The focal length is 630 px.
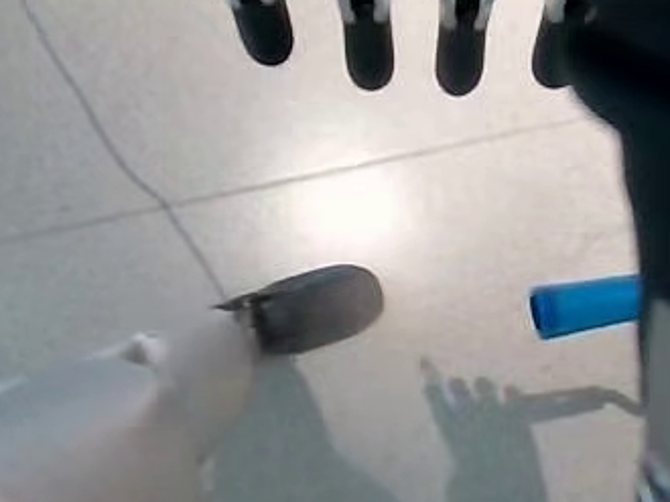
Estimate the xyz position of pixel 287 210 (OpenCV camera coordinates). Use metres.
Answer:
(-0.045, -0.040, 0.656)

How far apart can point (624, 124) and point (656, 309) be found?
3.0 cm

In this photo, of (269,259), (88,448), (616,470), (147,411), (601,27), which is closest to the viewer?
(601,27)

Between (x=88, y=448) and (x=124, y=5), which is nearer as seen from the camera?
(x=88, y=448)

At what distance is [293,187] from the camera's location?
2.167 feet

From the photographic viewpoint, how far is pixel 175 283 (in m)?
0.649

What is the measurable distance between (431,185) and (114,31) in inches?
13.98

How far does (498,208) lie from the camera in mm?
632

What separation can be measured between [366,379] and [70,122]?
38.6cm

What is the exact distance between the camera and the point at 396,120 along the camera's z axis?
2.191 ft

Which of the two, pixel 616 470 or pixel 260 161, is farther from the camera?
pixel 260 161

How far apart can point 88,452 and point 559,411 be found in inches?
17.50

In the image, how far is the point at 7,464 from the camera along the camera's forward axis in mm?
222

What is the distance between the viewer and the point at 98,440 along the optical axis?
10.28 inches

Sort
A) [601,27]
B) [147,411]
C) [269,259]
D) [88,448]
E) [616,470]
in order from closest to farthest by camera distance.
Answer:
[601,27]
[88,448]
[147,411]
[616,470]
[269,259]

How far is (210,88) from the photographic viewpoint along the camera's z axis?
69.1 centimetres

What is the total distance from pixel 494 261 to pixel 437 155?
125 millimetres

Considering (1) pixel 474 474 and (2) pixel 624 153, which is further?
(1) pixel 474 474

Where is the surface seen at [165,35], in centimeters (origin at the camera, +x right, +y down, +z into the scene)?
(-16.6, -21.6, 70.6)

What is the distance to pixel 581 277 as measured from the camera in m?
0.603

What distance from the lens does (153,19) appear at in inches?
27.96

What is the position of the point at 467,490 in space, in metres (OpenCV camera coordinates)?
(0.122, 0.221, 0.563)

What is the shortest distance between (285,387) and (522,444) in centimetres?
23.2
